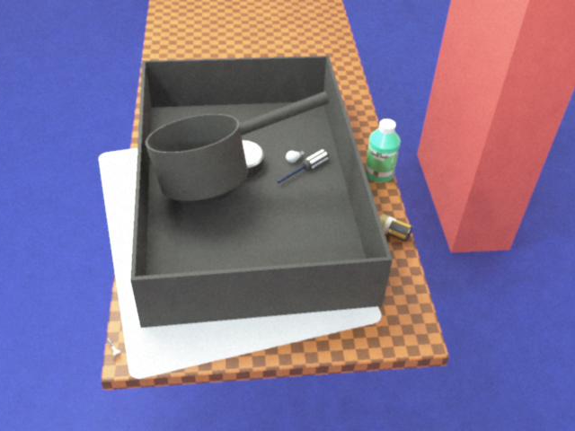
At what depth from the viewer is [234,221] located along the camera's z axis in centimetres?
124.2

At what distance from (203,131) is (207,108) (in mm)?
223

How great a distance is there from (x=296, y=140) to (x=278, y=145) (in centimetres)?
4.2

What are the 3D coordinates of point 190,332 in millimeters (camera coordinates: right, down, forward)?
(-154, 188, 1066)

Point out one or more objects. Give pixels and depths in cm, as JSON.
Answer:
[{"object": "pot", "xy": [213, 160], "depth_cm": 114.2}, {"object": "bottle", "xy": [383, 153], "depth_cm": 128.6}, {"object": "screwdriver", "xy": [309, 163], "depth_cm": 133.5}, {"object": "battery", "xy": [395, 228], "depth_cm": 120.9}]

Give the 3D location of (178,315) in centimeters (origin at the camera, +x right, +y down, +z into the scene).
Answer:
(-17.3, 15.9, 106.0)

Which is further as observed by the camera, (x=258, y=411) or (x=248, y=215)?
(x=258, y=411)

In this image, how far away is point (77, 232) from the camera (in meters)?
2.395

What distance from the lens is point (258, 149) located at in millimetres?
1339

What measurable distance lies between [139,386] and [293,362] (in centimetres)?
23.8

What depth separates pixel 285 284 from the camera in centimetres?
103.8

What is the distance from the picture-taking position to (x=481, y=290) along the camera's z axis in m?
2.256

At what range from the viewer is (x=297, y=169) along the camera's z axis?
4.365ft

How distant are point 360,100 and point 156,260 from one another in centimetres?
65.2

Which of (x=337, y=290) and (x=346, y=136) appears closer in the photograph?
(x=337, y=290)

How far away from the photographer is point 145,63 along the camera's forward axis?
4.583 ft

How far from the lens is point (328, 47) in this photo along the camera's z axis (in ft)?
5.597

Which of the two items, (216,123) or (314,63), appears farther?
(314,63)
